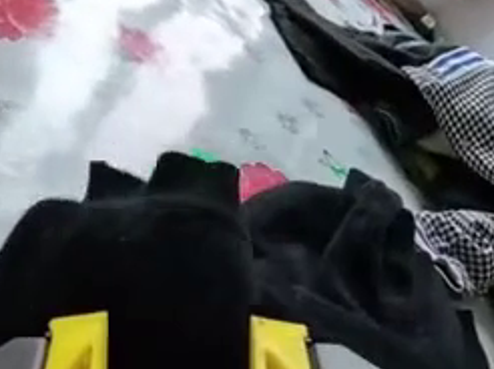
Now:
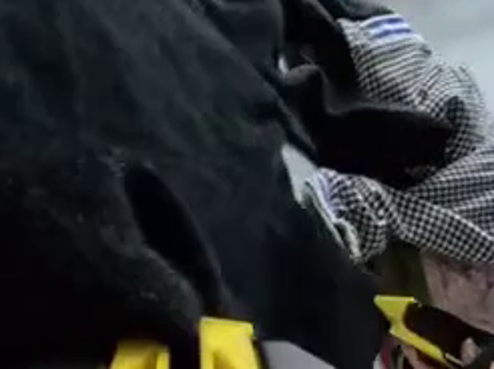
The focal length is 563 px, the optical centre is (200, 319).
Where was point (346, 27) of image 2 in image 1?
[412, 72]
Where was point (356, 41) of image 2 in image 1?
[425, 82]
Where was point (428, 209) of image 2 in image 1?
out of view
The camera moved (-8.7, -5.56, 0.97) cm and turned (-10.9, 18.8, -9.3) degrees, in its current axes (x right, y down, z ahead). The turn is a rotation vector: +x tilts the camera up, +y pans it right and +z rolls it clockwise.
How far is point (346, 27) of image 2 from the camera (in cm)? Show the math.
In image 1: (412, 72)
Lens distortion: too large to triangulate
Depth by eye ≈ 83.1 cm
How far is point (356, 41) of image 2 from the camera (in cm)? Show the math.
In image 1: (425, 82)
Lens distortion: too large to triangulate
Depth by eye ≈ 83.3 cm
